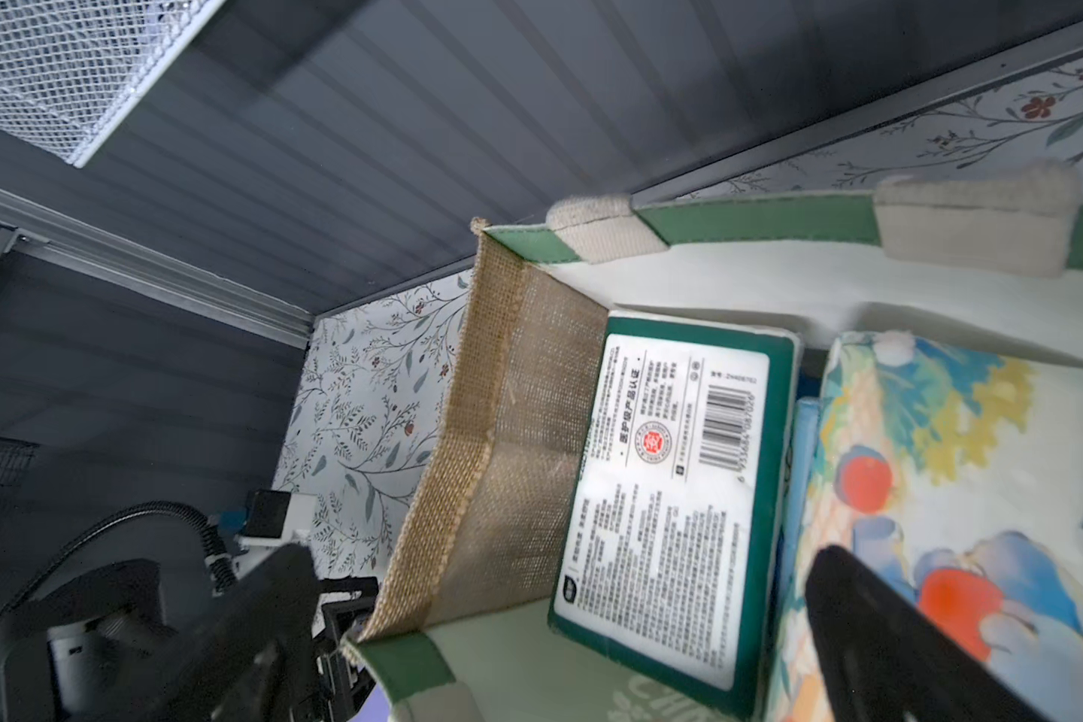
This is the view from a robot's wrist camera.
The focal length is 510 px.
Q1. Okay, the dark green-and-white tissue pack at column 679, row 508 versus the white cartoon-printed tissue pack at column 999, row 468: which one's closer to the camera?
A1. The white cartoon-printed tissue pack.

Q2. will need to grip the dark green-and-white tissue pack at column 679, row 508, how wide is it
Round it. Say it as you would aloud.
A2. Nine centimetres.

